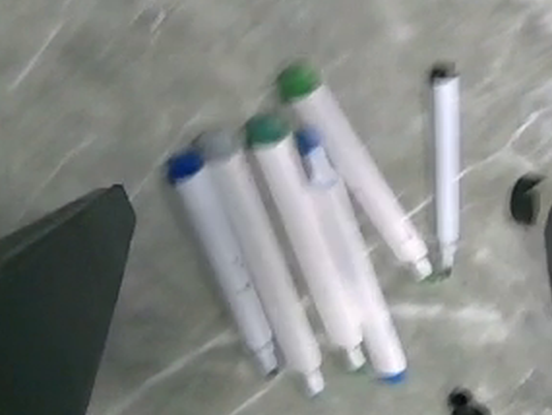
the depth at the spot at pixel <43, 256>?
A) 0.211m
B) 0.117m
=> B
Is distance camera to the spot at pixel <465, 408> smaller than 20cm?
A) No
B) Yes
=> A
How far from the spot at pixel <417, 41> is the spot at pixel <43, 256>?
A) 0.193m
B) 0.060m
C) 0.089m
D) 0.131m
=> A
